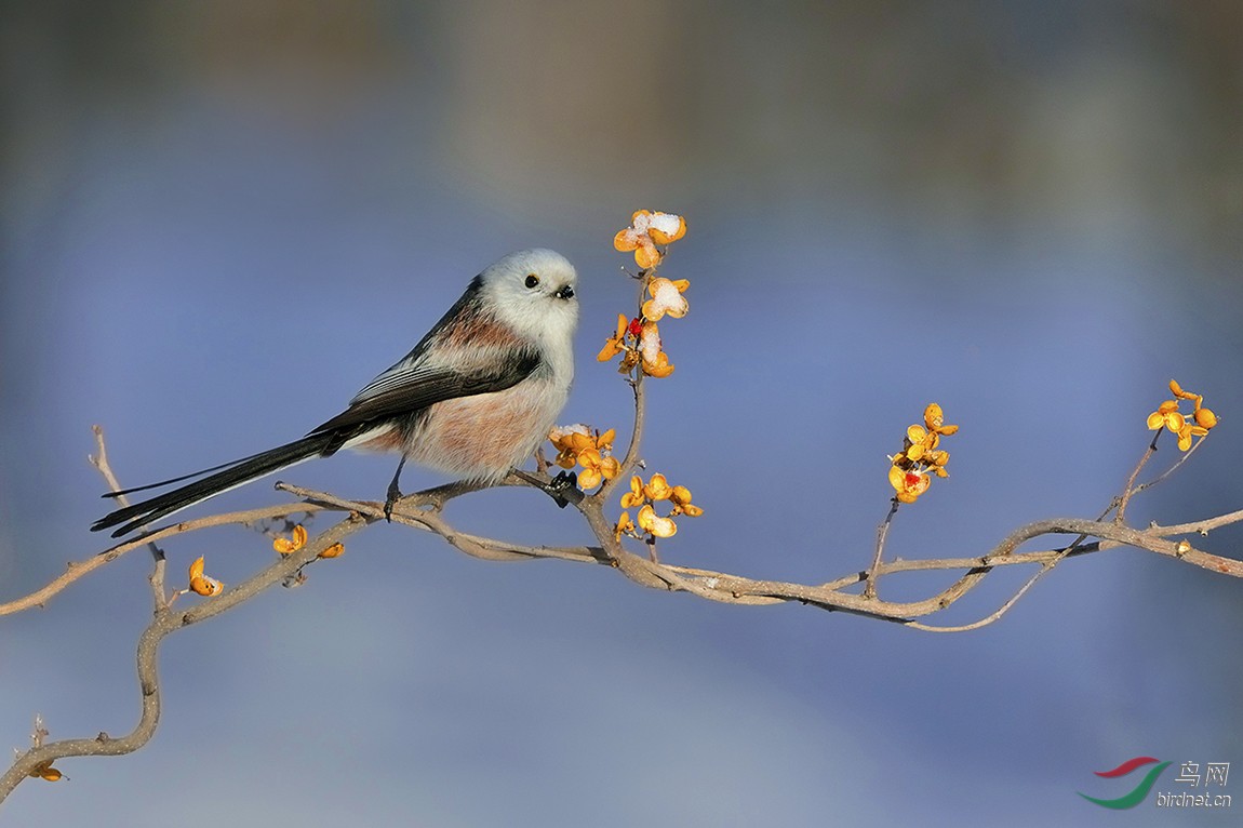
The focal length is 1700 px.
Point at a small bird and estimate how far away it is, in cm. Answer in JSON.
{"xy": [438, 395], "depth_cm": 42.7}
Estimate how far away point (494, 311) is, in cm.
43.8
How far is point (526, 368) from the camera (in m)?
0.434
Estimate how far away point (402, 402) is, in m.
0.421
